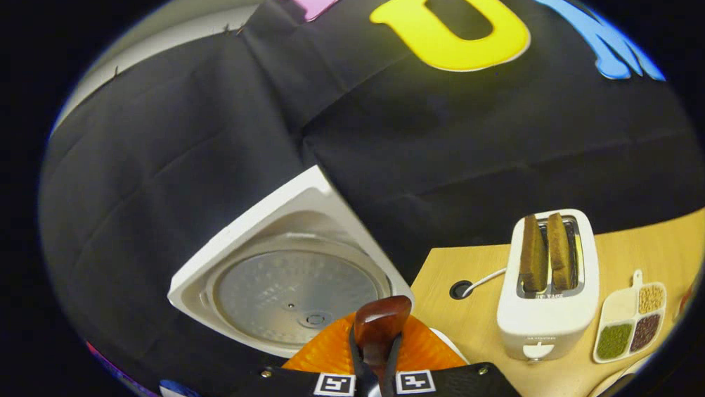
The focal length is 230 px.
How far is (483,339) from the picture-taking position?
0.904 ft

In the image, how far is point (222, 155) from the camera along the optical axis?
29.39 inches

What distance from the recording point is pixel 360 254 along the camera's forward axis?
0.189 meters

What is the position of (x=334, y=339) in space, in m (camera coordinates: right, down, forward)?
(-0.011, 0.081, 0.095)

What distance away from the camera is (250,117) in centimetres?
65.7

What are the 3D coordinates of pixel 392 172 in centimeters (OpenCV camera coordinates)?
(10.8, -8.0, 60.8)

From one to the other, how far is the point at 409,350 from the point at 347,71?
25.45 inches

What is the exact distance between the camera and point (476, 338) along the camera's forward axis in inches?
11.38

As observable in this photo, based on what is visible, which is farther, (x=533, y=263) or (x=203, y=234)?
(x=203, y=234)

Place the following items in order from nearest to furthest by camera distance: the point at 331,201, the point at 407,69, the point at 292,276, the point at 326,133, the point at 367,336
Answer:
the point at 367,336, the point at 331,201, the point at 292,276, the point at 407,69, the point at 326,133

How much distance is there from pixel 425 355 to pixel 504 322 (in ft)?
0.567

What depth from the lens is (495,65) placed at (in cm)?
30.7

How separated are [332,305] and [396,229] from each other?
0.493 meters

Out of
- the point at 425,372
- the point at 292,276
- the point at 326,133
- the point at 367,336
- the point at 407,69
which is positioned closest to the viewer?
the point at 425,372

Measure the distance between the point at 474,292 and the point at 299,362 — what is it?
1.452 feet

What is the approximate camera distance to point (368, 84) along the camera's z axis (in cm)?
50.5

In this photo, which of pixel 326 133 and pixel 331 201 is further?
pixel 326 133

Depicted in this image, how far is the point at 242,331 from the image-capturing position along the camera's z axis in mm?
213

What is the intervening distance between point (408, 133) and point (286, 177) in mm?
407

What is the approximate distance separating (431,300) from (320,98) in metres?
0.658

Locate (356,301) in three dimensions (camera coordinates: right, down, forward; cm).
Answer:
(0.2, 12.3, 21.7)

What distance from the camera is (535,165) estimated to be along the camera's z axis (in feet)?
1.189

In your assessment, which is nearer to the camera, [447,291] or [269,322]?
[269,322]
